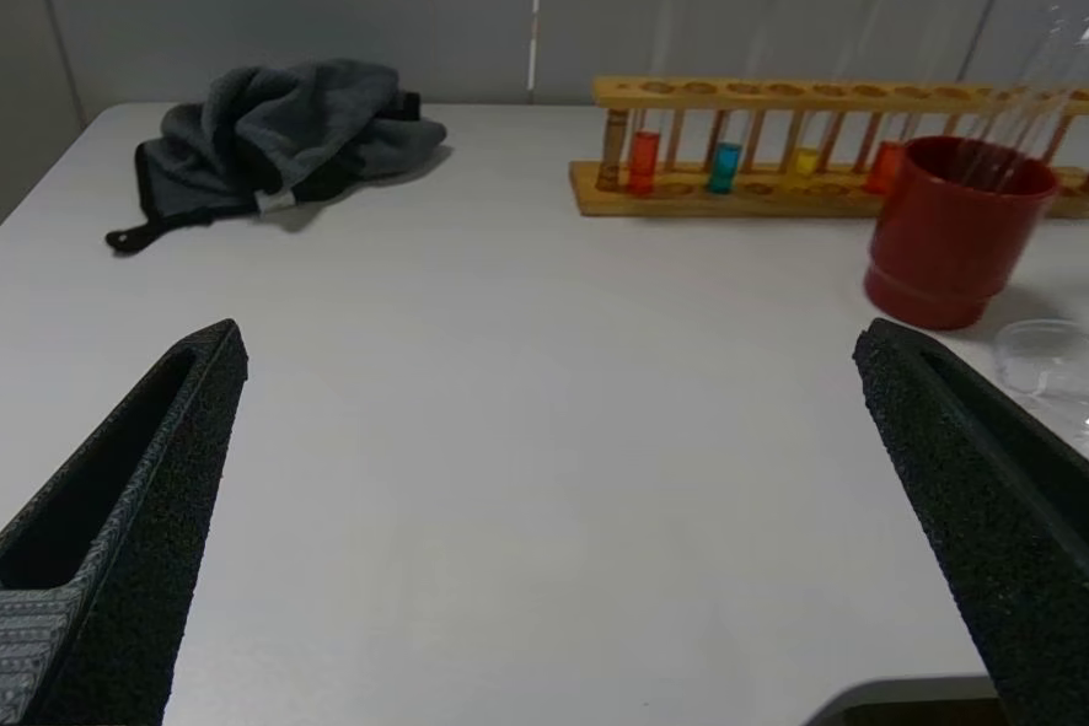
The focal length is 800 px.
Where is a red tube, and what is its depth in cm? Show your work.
Location: (643, 161)
Edges: (638, 195), (648, 130)
Size in the image = √((648 - 638)² + (195 - 130)²) = 66 px
True size ≈ 4.4 cm
Distance from the camera = focal length · true size / size in the image = 800 · 4.4 / 66 = 53.3 cm
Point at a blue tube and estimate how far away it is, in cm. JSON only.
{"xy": [724, 165], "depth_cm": 54.6}
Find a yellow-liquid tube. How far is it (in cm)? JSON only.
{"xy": [805, 161], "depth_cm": 56.5}
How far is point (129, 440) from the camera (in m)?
0.094
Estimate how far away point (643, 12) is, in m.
0.685
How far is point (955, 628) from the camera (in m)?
0.305
